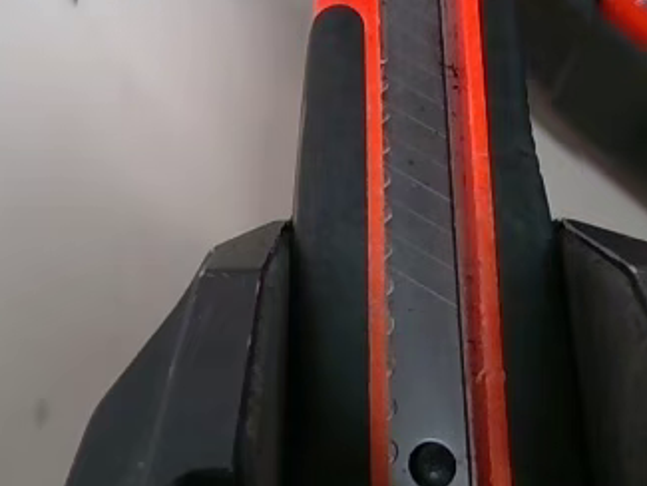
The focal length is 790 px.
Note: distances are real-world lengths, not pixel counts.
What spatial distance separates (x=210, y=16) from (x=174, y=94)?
0.83 inches

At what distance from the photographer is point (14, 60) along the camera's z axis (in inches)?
5.45

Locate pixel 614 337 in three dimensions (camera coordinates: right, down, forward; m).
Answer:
(0.028, 0.009, 0.075)

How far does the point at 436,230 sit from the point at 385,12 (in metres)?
0.04

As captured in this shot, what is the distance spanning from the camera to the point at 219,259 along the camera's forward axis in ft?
0.28

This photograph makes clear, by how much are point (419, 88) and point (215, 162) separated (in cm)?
3.7

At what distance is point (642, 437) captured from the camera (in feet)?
0.23

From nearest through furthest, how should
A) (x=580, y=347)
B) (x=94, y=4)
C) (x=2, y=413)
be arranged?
(x=580, y=347) → (x=2, y=413) → (x=94, y=4)

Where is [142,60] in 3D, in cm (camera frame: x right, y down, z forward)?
(-3.2, -3.2, 13.9)

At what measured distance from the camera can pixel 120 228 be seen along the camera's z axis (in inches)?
4.67

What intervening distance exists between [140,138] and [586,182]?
0.09 meters

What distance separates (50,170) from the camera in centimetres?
12.6

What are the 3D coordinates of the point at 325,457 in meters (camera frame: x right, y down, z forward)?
(0.000, 0.022, 0.080)

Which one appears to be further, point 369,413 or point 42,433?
point 42,433

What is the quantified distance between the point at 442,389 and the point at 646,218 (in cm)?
8.7

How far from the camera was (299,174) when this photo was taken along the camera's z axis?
0.323 feet

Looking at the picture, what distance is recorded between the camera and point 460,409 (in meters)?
0.08

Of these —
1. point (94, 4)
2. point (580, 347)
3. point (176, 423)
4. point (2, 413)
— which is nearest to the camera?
point (176, 423)

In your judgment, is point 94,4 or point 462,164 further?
point 94,4

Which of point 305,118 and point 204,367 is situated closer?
point 204,367

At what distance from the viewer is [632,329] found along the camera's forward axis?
7.1 cm

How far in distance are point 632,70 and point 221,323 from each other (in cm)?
9.7

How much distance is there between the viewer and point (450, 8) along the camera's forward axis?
0.11 m
